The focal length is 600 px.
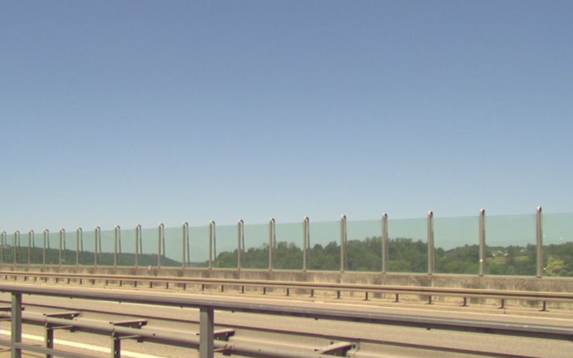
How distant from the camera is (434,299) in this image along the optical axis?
24.1m

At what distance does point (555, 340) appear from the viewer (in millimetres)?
13272

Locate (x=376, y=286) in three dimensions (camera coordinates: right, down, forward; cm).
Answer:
(376, 446, 2565)

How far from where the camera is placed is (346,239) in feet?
89.1

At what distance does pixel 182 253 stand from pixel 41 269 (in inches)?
560

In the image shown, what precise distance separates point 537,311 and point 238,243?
561 inches

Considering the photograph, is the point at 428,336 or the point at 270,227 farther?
the point at 270,227

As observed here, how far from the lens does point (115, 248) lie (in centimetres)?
3602

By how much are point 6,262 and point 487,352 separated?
4174cm

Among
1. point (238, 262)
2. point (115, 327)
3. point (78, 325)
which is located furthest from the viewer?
point (238, 262)

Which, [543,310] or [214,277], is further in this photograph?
[214,277]

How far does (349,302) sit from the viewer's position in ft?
82.1

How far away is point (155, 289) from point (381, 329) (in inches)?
845

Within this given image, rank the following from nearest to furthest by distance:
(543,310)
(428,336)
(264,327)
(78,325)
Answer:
(78,325) → (428,336) → (264,327) → (543,310)

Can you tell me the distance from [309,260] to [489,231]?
8195 mm

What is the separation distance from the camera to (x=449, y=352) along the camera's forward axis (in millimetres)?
10533

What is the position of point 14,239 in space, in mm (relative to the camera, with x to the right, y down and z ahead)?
(-20358, 4288, 43030)

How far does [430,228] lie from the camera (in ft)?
81.3

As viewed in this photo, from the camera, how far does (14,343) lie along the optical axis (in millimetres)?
10082

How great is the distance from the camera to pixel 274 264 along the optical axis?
2933cm

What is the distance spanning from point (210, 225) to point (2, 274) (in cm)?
2181

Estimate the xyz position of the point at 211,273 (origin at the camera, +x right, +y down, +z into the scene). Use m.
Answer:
(-3.99, 4.84, 31.17)
